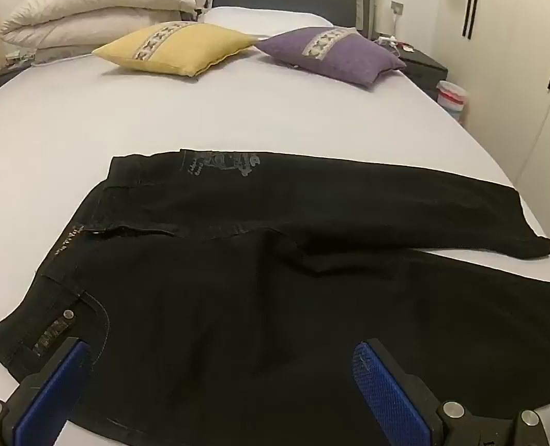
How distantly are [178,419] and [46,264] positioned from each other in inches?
10.16

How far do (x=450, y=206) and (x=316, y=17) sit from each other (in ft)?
5.136

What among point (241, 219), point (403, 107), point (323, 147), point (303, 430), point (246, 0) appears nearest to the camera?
point (303, 430)

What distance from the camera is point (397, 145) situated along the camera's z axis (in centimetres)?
65.6

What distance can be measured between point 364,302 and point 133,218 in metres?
0.312

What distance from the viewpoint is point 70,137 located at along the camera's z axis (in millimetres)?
593

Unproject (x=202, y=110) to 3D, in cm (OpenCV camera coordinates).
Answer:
(-15.7, -26.0, 69.2)

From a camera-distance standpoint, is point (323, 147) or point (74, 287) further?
point (323, 147)

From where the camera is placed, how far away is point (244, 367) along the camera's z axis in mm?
274

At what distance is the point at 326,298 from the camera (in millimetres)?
344

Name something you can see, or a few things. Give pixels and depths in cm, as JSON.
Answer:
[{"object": "white bed", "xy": [138, 124], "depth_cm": 63.3}, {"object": "purple cushion", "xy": [334, 55], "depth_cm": 94.2}, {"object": "yellow cushion", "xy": [174, 47], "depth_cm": 86.5}, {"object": "folded duvet", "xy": [107, 1], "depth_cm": 107.2}]

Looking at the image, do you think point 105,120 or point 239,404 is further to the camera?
point 105,120

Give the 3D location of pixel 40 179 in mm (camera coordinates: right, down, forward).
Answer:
(-421, -93, 475)

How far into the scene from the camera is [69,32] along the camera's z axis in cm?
112.3

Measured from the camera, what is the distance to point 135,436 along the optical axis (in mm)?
211

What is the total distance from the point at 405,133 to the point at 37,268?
77.5 cm

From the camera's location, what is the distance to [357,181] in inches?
20.05

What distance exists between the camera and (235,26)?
1336 mm
